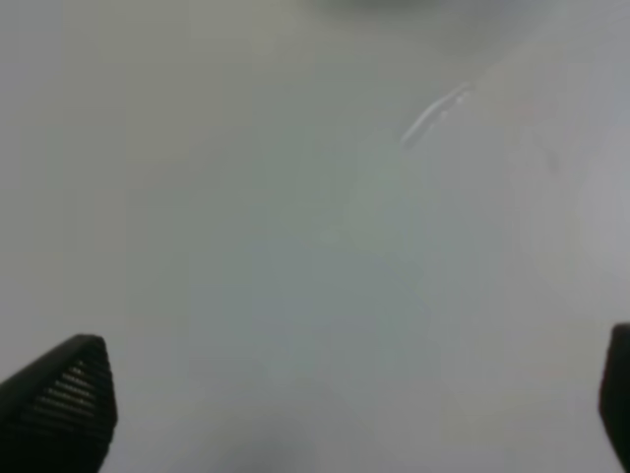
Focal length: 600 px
distance camera to the point at 303,14: 10.1 in
range to the point at 283,110: 9.6 in
depth to the point at 173,57: 10.0 in
camera-to-point at 177,123 distance: 9.6 in
distance camera to the point at 136,274: 9.0 in
range to the point at 117,168: 9.5 in
